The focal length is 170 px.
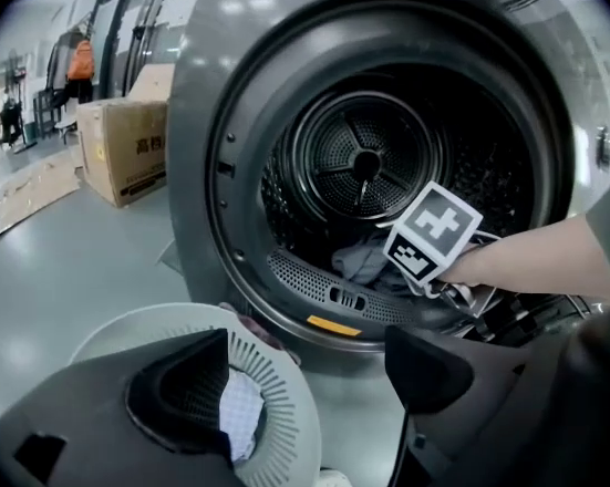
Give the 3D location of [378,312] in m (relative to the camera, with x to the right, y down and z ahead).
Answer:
(0.133, 0.126, 0.276)

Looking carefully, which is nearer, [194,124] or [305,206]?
[194,124]

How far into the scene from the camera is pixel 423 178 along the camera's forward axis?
50.1 cm

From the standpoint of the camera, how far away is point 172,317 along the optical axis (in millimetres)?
198

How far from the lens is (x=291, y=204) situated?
58.7cm

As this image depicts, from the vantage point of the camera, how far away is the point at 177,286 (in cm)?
46.7

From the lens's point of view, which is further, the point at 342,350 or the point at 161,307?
the point at 342,350

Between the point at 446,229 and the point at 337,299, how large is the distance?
0.641 feet

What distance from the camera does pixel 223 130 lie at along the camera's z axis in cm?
12.3

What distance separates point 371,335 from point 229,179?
33.8cm

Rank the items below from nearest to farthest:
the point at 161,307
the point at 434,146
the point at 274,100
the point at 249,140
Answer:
1. the point at 274,100
2. the point at 249,140
3. the point at 161,307
4. the point at 434,146

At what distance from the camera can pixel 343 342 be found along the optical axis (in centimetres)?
28.9

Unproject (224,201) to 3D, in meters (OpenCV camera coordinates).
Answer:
(-0.087, -0.045, 0.169)

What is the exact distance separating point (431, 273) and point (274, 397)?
13.91 inches

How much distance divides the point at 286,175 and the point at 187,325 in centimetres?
50.5

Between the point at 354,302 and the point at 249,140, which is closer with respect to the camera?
the point at 249,140

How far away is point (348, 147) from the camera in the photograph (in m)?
0.51

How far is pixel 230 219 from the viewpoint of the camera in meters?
0.18

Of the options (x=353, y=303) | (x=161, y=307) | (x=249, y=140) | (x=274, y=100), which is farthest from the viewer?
(x=353, y=303)

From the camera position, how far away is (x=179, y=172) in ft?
0.48

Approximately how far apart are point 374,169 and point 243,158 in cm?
52.4

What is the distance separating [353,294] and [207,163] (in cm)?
28.1

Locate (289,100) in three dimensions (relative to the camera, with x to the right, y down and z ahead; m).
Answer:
(-0.012, -0.109, 0.105)
